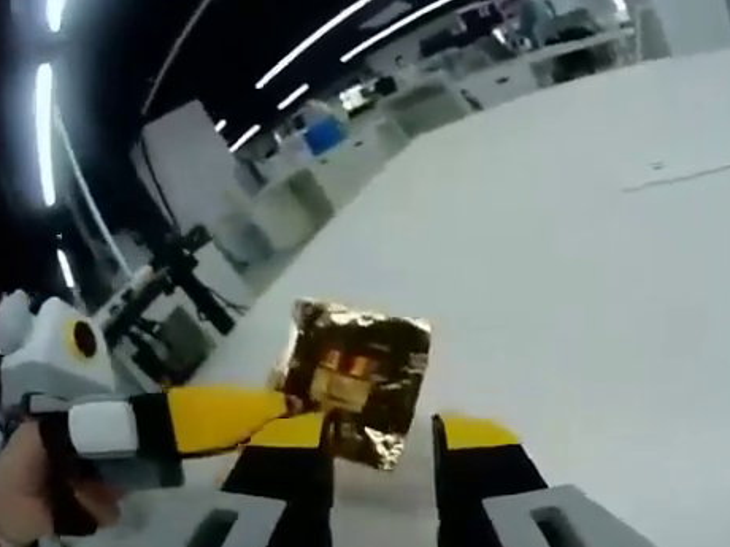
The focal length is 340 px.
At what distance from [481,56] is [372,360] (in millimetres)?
4246

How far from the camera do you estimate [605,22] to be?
7.641ft

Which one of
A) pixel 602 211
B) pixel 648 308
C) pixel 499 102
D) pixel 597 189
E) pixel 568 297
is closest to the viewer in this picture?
pixel 648 308

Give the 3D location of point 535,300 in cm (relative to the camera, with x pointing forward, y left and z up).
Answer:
(17.1, -9.5, -1.6)

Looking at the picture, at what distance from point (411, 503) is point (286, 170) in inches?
128.66

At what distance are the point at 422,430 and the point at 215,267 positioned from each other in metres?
1.75

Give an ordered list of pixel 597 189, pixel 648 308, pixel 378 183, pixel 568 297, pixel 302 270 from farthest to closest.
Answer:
1. pixel 378 183
2. pixel 302 270
3. pixel 597 189
4. pixel 568 297
5. pixel 648 308

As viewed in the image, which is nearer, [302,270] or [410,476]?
[410,476]

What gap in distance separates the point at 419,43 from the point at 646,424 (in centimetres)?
517.7

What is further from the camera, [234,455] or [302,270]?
[302,270]

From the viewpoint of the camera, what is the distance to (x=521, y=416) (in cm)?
12.3

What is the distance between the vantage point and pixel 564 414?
11.0 centimetres

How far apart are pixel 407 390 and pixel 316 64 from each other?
5248 millimetres

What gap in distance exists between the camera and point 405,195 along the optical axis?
46.6 centimetres

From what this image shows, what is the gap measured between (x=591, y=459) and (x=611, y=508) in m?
0.02

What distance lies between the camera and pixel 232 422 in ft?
0.37

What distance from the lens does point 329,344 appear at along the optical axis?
13.2 centimetres

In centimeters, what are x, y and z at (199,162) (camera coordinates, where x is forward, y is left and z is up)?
(384.0, 218.0, 142.9)

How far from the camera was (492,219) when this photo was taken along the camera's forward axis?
0.894ft

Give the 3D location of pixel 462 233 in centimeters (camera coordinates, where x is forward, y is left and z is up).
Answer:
(28.2, -8.5, 3.5)

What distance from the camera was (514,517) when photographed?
0.05 m

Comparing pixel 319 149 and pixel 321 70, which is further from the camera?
pixel 321 70

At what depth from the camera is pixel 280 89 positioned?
14.473ft
